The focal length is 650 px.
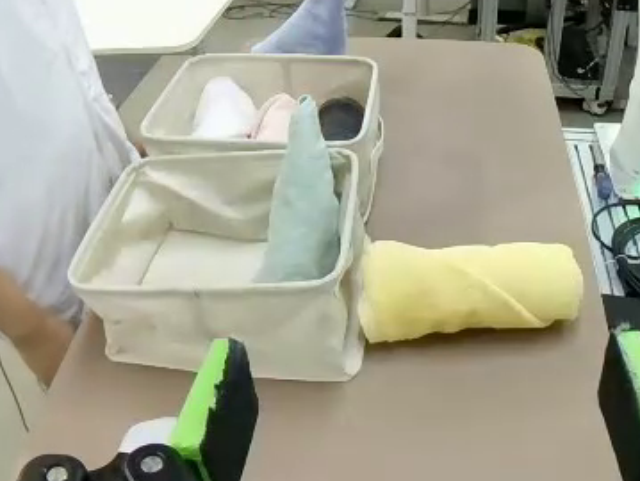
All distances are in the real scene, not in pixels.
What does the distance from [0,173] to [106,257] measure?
0.597 ft

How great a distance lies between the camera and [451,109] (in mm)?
1006

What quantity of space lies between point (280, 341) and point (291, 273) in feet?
0.240

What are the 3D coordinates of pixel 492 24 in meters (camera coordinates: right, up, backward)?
(0.684, 0.869, -2.423)

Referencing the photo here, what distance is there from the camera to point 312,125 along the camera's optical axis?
2.133ft

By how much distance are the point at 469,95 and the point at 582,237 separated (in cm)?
37.7

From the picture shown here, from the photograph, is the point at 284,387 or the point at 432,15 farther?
the point at 432,15

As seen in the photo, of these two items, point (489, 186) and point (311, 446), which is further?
point (489, 186)

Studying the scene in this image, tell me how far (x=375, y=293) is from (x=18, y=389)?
150.2cm

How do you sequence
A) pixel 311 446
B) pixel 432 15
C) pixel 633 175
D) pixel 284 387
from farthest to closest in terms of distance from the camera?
pixel 432 15, pixel 633 175, pixel 284 387, pixel 311 446

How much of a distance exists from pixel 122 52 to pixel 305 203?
87.4 centimetres

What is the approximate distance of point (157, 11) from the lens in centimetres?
145.9

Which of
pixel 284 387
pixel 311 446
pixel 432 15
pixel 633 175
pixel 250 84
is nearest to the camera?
pixel 311 446

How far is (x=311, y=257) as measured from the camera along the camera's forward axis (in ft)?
2.141

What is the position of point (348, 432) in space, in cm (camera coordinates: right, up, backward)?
(2.4, -18.3, -59.9)

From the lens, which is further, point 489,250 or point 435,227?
point 435,227

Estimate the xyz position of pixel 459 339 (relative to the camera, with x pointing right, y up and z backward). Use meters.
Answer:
(0.145, -0.106, -0.668)

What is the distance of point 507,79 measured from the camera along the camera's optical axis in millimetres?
1075

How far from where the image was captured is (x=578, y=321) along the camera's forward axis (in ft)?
2.192

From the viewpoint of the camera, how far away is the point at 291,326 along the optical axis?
1.949 ft

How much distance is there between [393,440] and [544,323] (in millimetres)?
199

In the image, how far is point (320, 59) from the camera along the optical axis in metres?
0.887

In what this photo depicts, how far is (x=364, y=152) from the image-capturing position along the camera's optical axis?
73.9 cm
